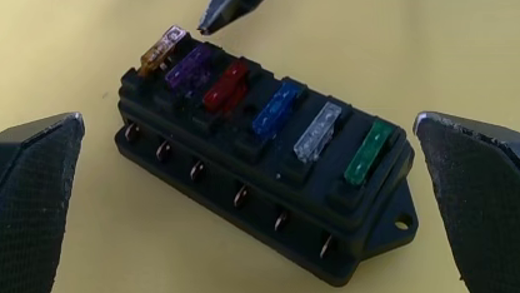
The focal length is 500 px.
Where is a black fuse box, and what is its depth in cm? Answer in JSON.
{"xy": [329, 222], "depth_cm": 14.4}
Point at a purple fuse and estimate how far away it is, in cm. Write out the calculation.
Position in the image: (190, 74)
Edge pixels: (173, 89), (213, 53)
Size in pixels = sqrt((213 - 173)^2 + (89 - 53)^2) = 54 px
True size ≈ 2.0 cm
Distance = focal length * true size / size in pixels = 500 * 2.0 / 54 = 18.5 cm
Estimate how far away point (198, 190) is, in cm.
17.4
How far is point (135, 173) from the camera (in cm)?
19.3
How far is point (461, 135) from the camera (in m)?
0.09
